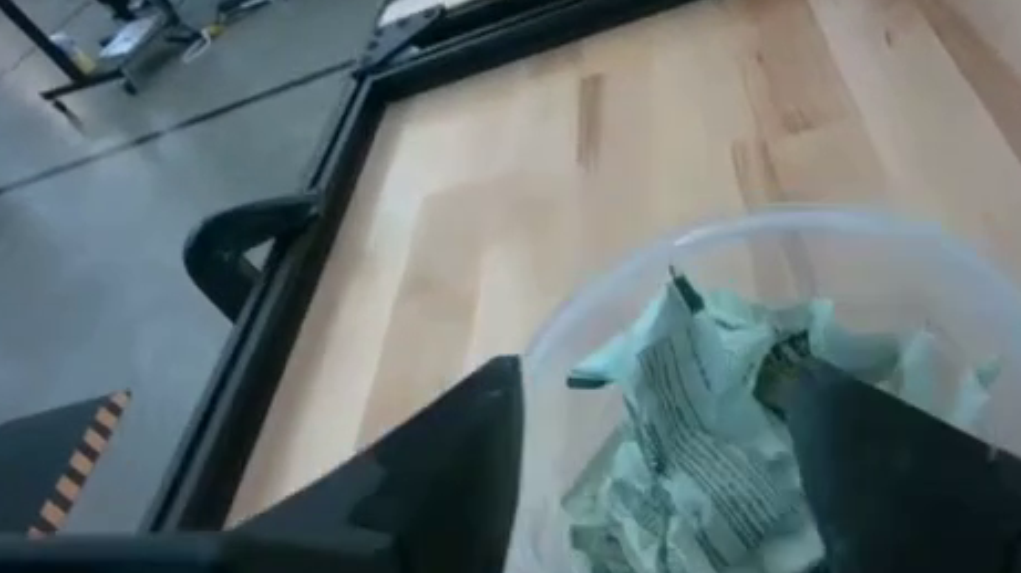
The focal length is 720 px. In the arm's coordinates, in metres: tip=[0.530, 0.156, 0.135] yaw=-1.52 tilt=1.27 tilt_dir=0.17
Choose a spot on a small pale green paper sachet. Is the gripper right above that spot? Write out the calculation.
Small pale green paper sachet: pixel (692, 534)
Where the gripper would land: (696, 460)
Error right in the image ≈ -0.004 m
Error up in the image ≈ -0.009 m
Image right, in the arm's axes = (cos(yaw), sin(yaw)) = (cos(-1.52), sin(-1.52)) = (0.051, -0.999)
Image up, in the arm's axes = (-sin(yaw), cos(yaw)) = (0.999, 0.051)
Move = error right * image right + error up * image up = -0.004 * (0.051, -0.999) + (-0.009) * (0.999, 0.051) = (-0.009, 0.004) m
Target = tip + move = (0.530, 0.156) + (-0.009, 0.004) = (0.521, 0.160) m
Distance to move = sqrt((-0.009)^2 + 0.004^2) = 0.010 m
Lined up (within 0.02 m)? 0.010 < 0.02, so yes
